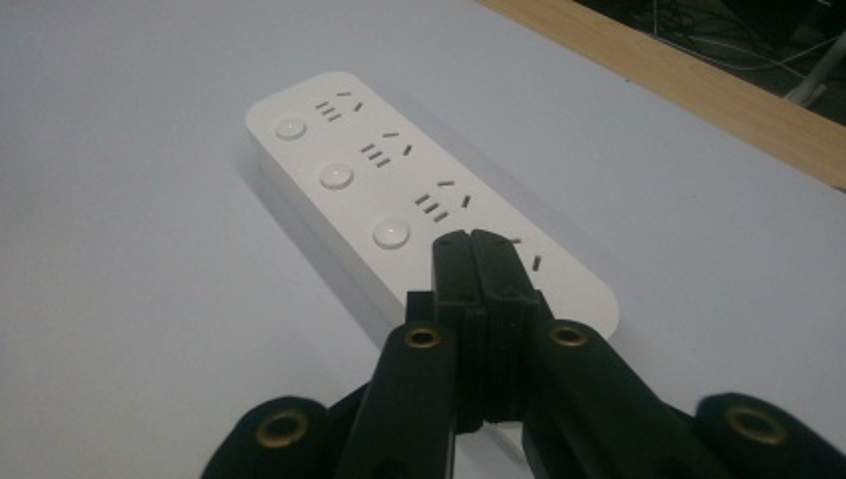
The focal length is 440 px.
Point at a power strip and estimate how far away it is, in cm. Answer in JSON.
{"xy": [380, 190], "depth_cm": 19.4}
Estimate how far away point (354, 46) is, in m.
0.317
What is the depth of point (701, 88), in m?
0.318
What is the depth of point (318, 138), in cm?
21.3
